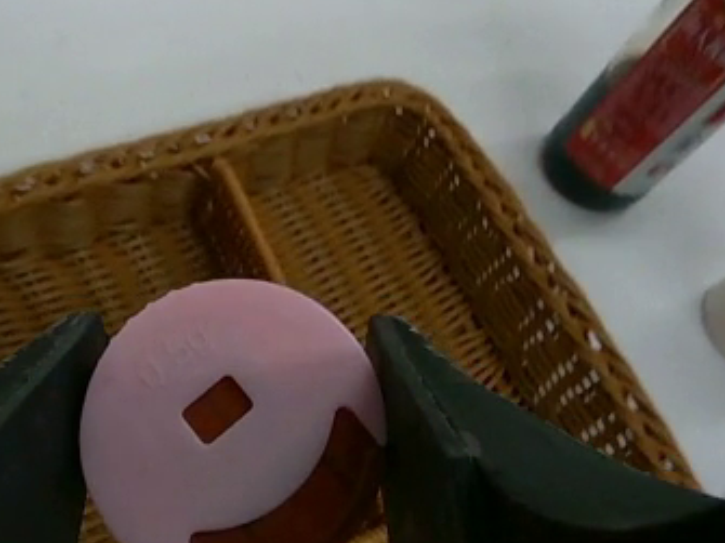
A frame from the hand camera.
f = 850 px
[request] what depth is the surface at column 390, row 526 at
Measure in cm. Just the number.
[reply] 13.9
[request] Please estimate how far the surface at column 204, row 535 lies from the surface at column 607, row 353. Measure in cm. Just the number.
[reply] 28.9
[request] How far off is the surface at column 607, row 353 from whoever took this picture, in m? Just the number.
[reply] 0.384
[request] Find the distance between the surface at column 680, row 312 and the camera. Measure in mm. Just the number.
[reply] 489
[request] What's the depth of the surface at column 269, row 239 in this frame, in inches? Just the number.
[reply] 16.3
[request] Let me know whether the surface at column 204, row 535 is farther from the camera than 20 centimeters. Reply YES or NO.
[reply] NO
